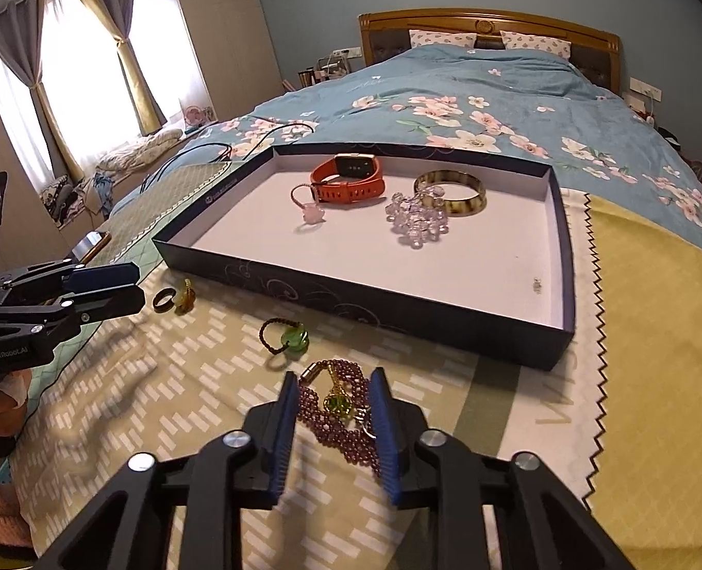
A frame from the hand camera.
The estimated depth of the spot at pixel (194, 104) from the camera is 208.6 centimetres.
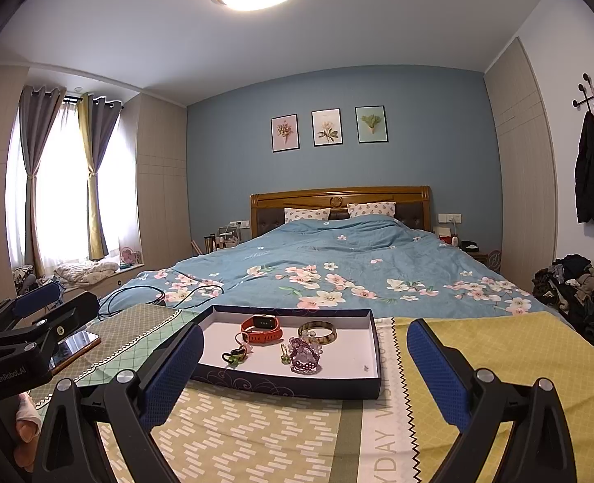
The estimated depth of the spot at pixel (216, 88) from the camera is 252.7 centimetres.
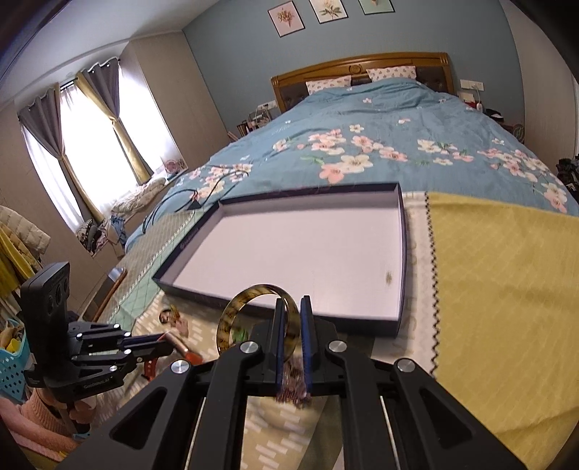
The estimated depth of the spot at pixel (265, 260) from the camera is 26.5 centimetres.
